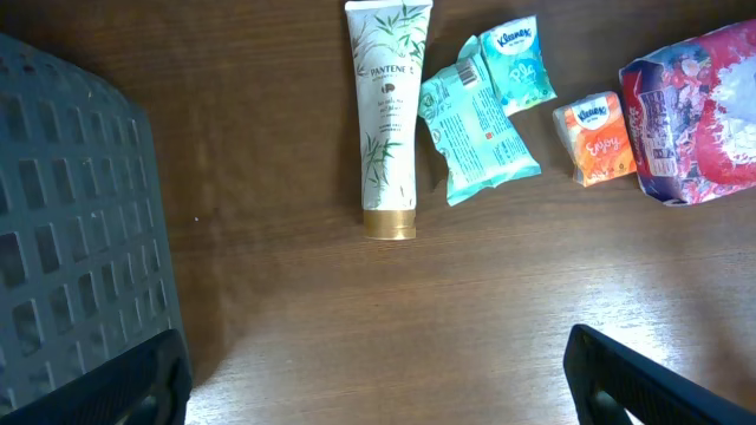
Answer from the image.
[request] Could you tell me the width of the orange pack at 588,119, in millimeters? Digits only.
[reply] 54
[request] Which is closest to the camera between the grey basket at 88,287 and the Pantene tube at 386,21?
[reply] grey basket
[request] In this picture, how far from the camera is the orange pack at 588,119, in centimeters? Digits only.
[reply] 33.7
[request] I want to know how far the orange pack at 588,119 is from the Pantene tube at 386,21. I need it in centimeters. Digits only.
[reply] 19.7
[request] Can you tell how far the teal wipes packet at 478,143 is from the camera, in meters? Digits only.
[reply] 0.328
